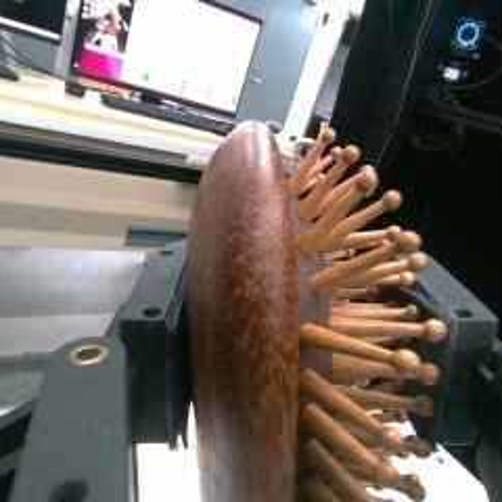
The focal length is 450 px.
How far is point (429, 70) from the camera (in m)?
1.278
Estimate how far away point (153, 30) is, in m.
1.479
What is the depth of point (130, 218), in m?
1.405
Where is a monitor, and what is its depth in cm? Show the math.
Location: (168, 49)
Endpoints: (77, 26), (249, 65)
Size in pixels = √((249 - 77)² + (65 - 26)²) = 176 px
Real size ≈ 59.5 cm
Depth = focal length × real size / size in pixels = 450 × 59.5 / 176 = 152.1 cm
